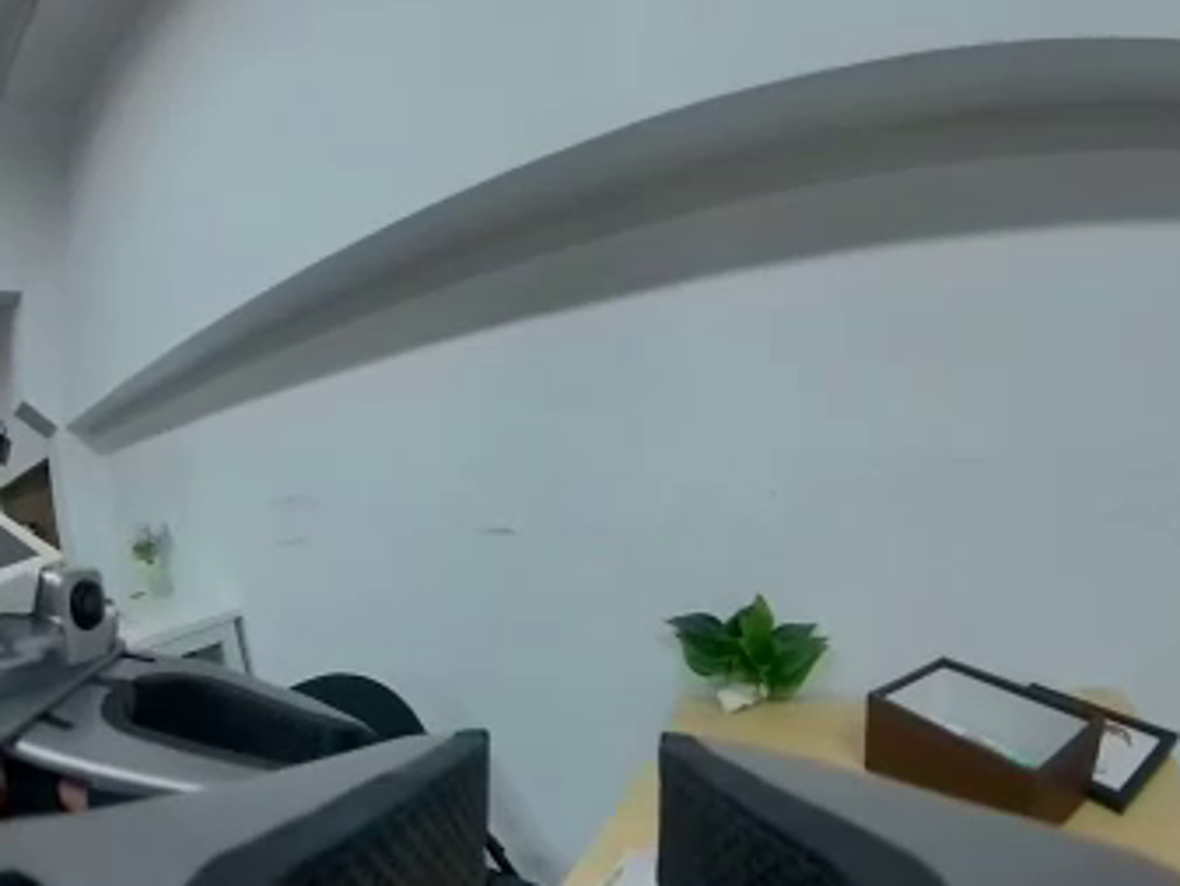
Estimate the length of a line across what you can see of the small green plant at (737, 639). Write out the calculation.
True size ≈ 18.5 cm
Edge pixels: (690, 614), (807, 677)
Apparent size = √((807 − 690)² + (677 − 614)²) = 133 px
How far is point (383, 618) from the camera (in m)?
1.086
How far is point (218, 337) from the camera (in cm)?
116.7
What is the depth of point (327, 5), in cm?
80.7
